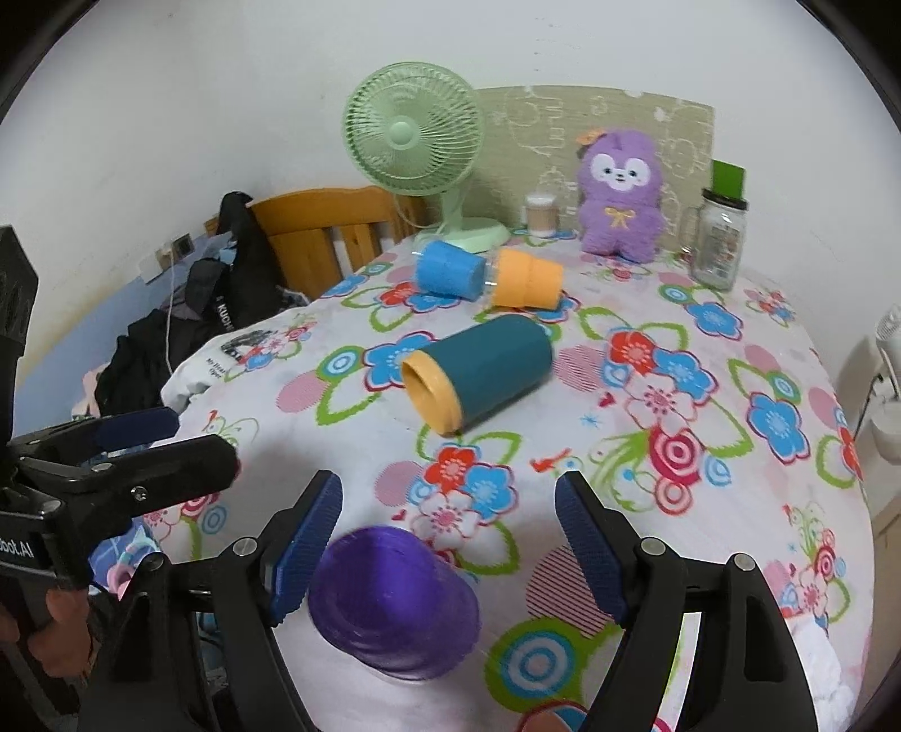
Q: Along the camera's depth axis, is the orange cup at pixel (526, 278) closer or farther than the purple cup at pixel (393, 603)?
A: farther
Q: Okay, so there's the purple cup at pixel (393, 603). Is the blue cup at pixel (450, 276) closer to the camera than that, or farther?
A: farther
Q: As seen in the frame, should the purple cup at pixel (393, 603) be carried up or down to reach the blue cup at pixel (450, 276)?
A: up
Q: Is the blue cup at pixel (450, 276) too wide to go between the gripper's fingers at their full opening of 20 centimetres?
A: nope
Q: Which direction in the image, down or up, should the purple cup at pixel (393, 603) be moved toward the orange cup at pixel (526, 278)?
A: up
